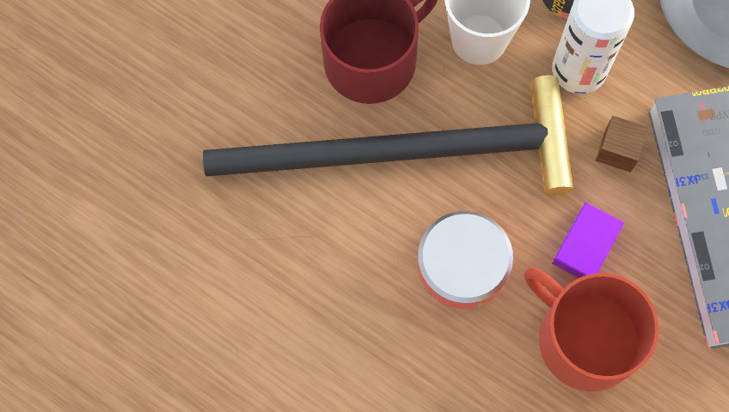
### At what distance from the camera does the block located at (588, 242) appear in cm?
107.7

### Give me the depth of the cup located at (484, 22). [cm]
115.7

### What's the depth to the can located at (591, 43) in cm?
102.6

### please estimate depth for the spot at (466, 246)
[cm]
106.2

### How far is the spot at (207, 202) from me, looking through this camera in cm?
111.4

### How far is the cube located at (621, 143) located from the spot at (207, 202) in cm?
38.7

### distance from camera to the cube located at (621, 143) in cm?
108.8

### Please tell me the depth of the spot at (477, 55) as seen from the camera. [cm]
111.8

